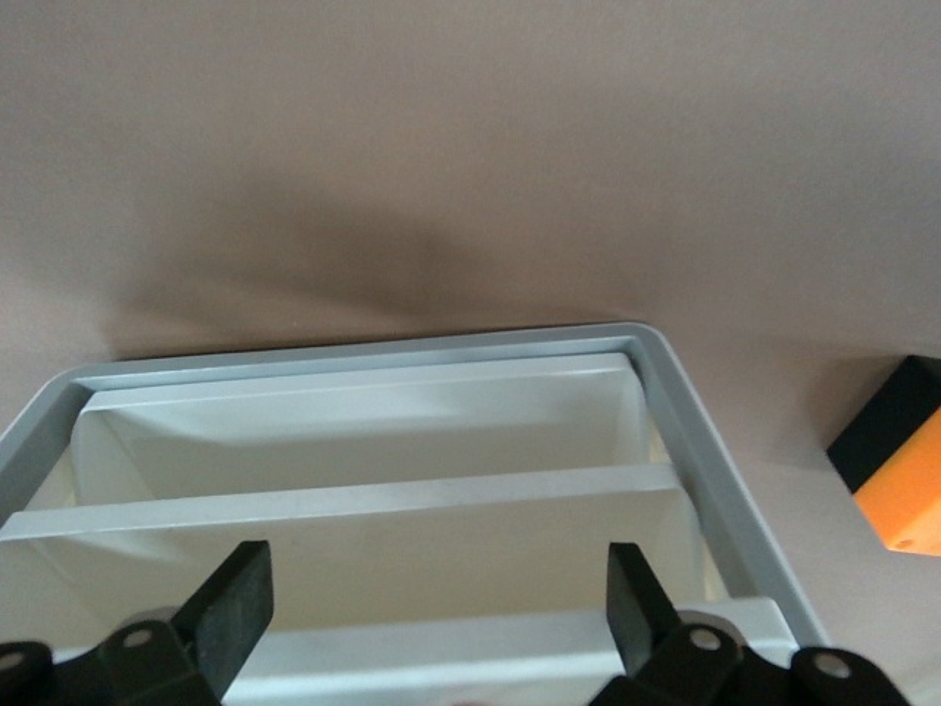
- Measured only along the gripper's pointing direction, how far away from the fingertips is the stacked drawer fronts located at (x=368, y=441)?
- The gripper's remaining advance to be level with the stacked drawer fronts located at (x=368, y=441) is 126 mm.
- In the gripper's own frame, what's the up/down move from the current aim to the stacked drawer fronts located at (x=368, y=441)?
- Seen from the wrist camera, the stacked drawer fronts located at (x=368, y=441) sit off the gripper axis vertically, at 9 mm up.
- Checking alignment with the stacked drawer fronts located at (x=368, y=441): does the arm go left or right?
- The stacked drawer fronts located at (x=368, y=441) lie to the gripper's left.
